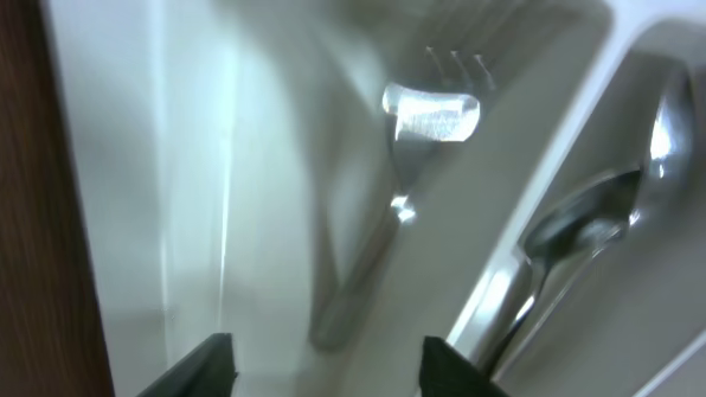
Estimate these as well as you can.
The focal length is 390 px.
The gripper needs to line up with the fork near column 392, row 225; what side-to-side move does that take?
(1) right 0.028 m
(2) left 0.028 m
-> 1
How far must the arm move sideways so the gripper is aligned with the spoon near column 594, row 219?
(1) right 0.108 m
(2) left 0.108 m
-> 1
